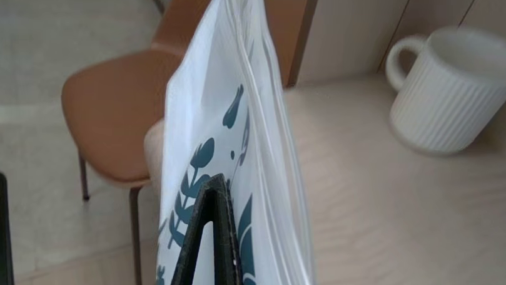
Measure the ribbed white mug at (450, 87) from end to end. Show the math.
True span ≈ 12.4 cm
Endpoints: (396, 43), (490, 120)
Span in pixels = √((490 - 396)² + (120 - 43)²) = 122 px
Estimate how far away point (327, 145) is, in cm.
43.7
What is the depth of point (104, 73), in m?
0.984
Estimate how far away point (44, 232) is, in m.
1.264
